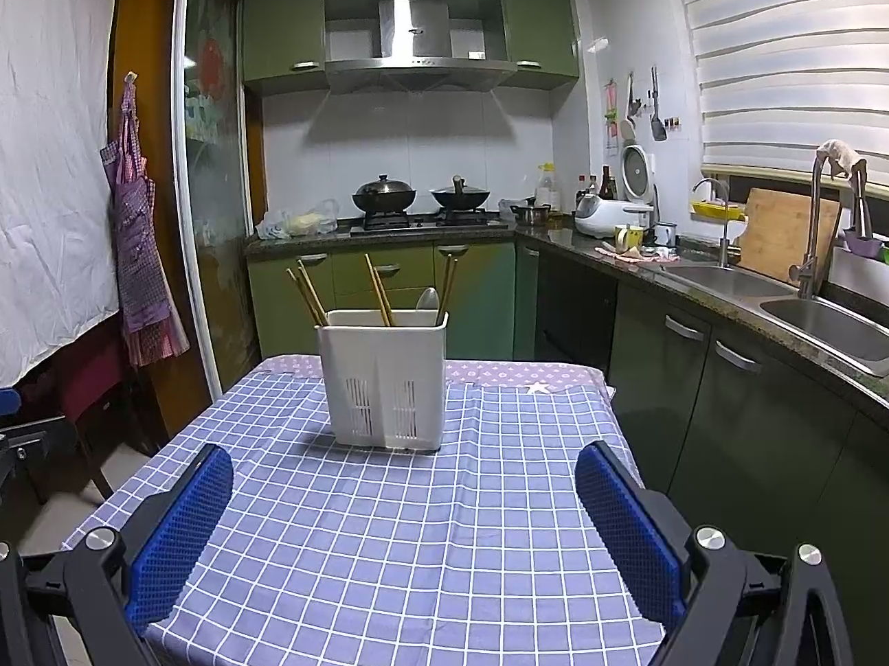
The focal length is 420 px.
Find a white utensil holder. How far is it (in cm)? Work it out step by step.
Position in the image: (385, 373)
Edge pixels: (324, 376), (444, 381)
Apparent size = √((444 - 324)² + (381 - 376)²) = 120 px
Real size ≈ 13.9 cm
Depth = focal length × real size / apparent size = 420 × 13.9 / 120 = 48.6 cm
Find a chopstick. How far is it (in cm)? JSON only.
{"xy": [377, 287], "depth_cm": 51.2}
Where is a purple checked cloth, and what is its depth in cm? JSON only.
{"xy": [400, 606], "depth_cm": 29.2}
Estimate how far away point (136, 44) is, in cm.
106.5
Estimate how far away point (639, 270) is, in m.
1.037
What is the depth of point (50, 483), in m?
1.351
